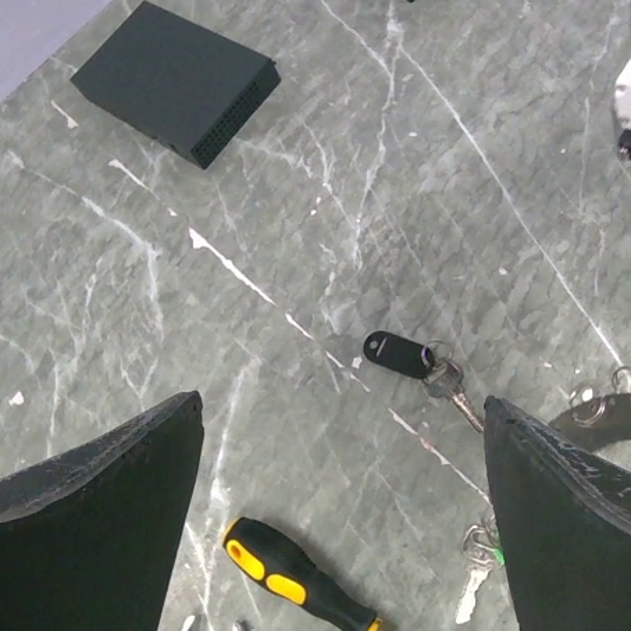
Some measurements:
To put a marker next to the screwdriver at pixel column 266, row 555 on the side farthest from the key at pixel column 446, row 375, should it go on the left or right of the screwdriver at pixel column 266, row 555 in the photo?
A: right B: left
B
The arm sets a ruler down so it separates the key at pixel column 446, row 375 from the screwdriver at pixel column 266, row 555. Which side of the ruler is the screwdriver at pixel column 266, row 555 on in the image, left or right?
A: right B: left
B
